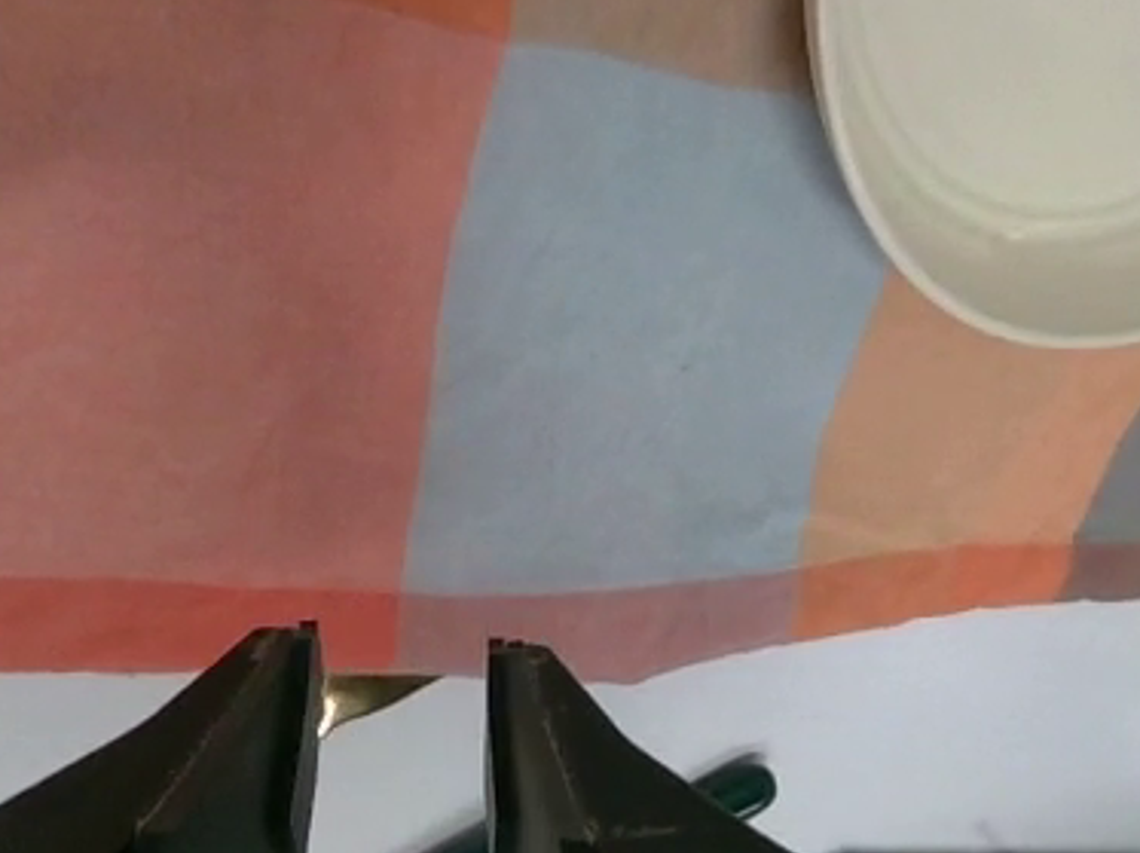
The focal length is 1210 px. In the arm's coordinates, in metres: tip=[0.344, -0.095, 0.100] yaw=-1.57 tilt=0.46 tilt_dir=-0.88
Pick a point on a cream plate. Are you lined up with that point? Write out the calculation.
Cream plate: pixel (1120, 13)
Where the gripper would land: (247, 384)
Gap right in the image ≈ 0.177 m
Gap up in the image ≈ 0.053 m
Image right, in the arm's axes = (cos(yaw), sin(yaw)) = (cos(-1.57), sin(-1.57)) = (0.001, -1.000)
Image up, in the arm's axes = (-sin(yaw), cos(yaw)) = (1.000, 0.001)
Move = gap right * image right + gap up * image up = 0.177 * (0.001, -1.000) + 0.053 * (1.000, 0.001) = (0.053, -0.177) m
New position = tip + move = (0.344, -0.095) + (0.053, -0.177) = (0.397, -0.272) m
Distance to move = sqrt(0.053^2 + (-0.177)^2) = 0.185 m
Lined up (within 0.02 m)? 0.185 >= 0.02, so no
